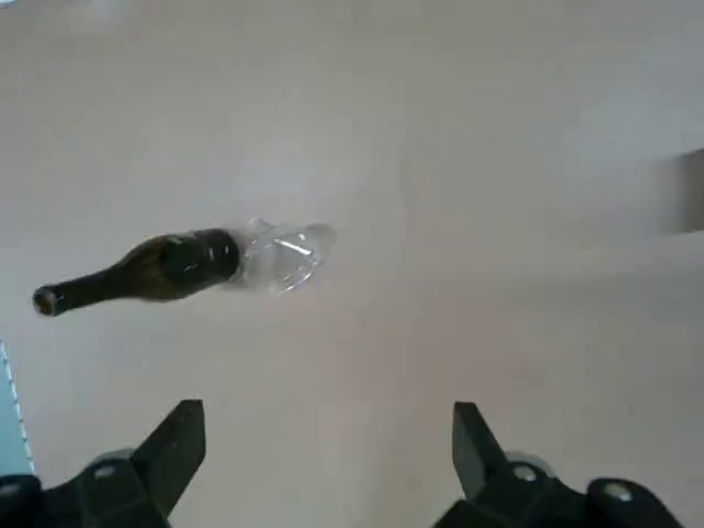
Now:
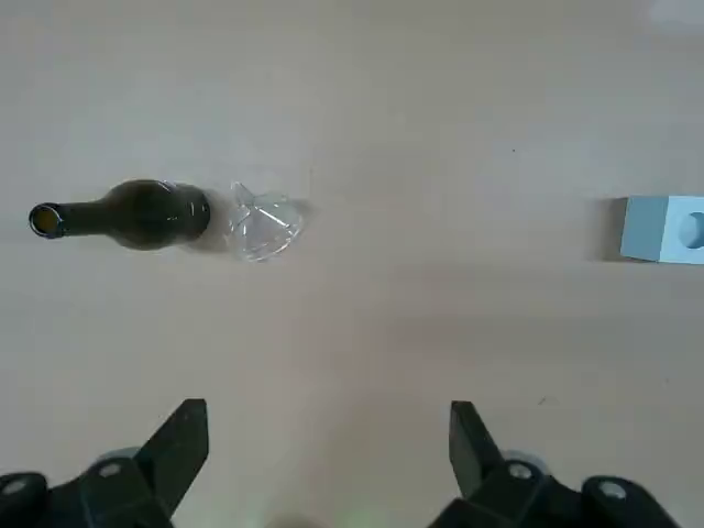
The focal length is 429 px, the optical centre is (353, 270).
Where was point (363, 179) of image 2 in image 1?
[376, 192]
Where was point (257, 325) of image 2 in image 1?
[298, 354]
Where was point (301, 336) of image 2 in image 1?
[342, 361]
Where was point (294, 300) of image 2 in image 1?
[328, 326]
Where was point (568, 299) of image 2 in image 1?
[642, 288]
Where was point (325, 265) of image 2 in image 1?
[353, 287]
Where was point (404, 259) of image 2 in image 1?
[434, 268]
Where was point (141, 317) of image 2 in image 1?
[194, 357]
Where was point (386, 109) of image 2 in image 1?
[388, 113]
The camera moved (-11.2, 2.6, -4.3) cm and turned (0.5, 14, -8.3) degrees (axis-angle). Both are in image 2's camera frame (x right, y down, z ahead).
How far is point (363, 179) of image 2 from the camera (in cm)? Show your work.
Same point in image 1: (376, 192)
Lens distortion: small
With the camera's turn undone = (376, 192) rotated by (-0.5, -14, 8.3) degrees = (282, 191)
Disparity in x = 282 − 363 = -81 px
Pixels from centre = 282 − 353 = -71 px
Depth = (focal length × move right − pixels from centre × move ahead) ÷ disparity = (429 × (-11.2) − (-71) × (-4.3)) ÷ (-81) = (-4804.8 − 305.3) ÷ (-81) = -5110.1 ÷ (-81) = 63.1 cm
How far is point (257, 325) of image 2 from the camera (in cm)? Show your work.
Same point in image 1: (298, 354)
Lens distortion: small
With the camera's turn undone = (298, 354) rotated by (-0.5, -14, 8.3) degrees = (173, 346)
Disparity in x = 173 − 257 = -84 px
Pixels from centre = 173 − 353 = -180 px
Depth = (focal length × move right − pixels from centre × move ahead) ÷ disparity = (429 × (-11.2) − (-180) × (-4.3)) ÷ (-84) = (-4804.8 − 774) ÷ (-84) = -5578.8 ÷ (-84) = 66.4 cm
